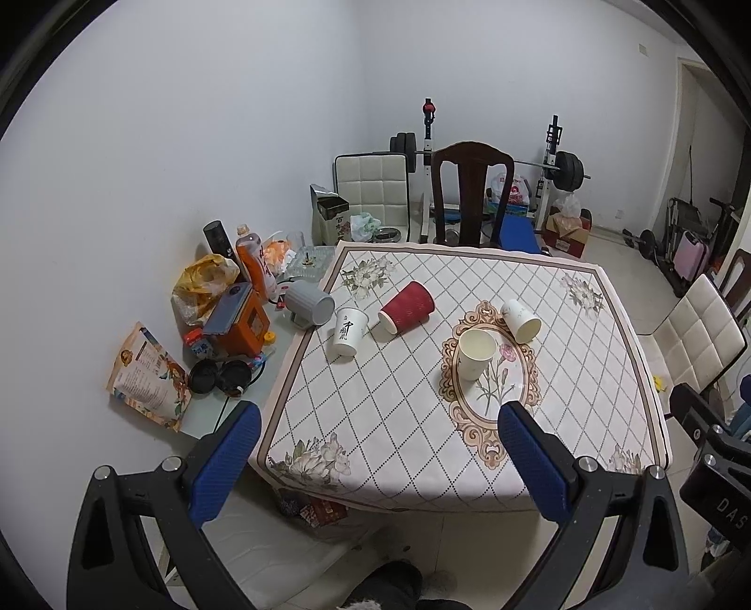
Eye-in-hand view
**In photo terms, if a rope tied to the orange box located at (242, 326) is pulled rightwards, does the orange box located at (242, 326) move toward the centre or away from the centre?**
toward the centre

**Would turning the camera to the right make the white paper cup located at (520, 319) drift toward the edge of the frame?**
no

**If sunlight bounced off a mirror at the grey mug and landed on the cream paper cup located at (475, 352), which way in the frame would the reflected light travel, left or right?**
right

